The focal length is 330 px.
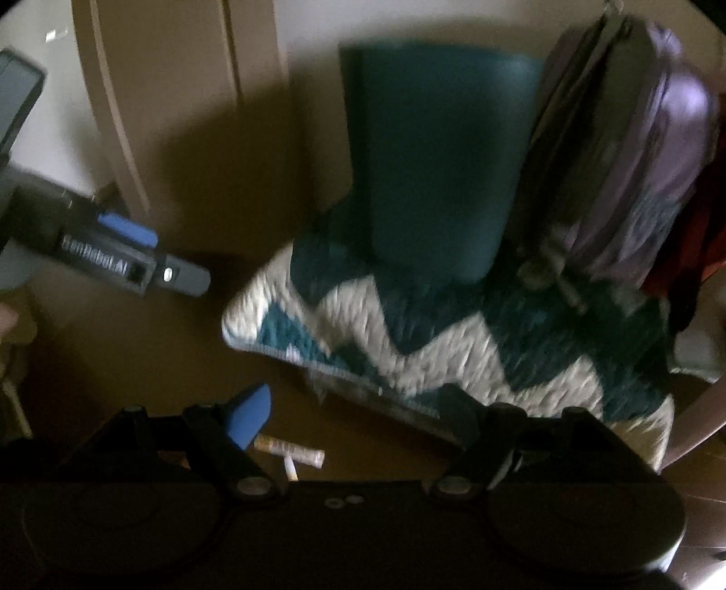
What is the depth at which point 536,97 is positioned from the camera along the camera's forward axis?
0.240m

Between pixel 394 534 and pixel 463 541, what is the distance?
0.036 feet

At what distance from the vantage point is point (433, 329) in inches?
14.79

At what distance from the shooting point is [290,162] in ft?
2.630

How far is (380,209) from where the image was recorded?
380 mm

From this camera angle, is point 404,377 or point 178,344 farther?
point 178,344

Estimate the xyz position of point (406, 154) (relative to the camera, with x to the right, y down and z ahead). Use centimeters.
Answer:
(5.1, -15.6, 31.4)

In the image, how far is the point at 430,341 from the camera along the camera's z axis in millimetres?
376

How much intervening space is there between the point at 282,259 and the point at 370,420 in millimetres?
404

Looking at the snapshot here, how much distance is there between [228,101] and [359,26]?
0.371 m

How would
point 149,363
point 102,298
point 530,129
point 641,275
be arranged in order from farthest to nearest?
point 102,298
point 149,363
point 641,275
point 530,129

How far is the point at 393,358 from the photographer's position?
419 mm

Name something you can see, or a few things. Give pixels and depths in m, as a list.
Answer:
- small white stick (291, 470): 0.622 m

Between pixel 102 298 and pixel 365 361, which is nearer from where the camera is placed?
pixel 365 361

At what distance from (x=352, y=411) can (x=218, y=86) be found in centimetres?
84.5

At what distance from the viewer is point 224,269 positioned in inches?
41.50

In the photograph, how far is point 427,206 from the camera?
1.151 feet

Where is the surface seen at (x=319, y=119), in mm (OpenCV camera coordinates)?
(-91, -483, 765)
